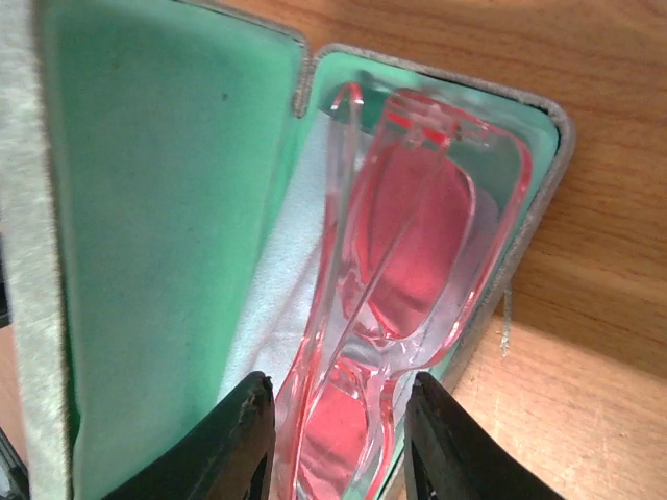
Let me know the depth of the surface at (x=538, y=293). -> 3.9 in
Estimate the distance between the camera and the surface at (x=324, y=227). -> 4.9 in
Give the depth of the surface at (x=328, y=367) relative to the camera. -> 5.2 in
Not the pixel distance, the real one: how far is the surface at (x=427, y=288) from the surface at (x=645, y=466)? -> 2.5 in
